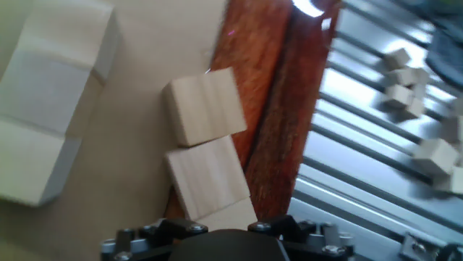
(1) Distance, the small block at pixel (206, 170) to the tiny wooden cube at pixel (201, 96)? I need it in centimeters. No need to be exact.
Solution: 6 cm
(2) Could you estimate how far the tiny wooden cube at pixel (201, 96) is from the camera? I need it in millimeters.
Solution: 267 mm
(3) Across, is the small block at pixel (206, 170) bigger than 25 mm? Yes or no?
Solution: yes
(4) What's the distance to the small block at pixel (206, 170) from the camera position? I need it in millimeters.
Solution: 266 mm
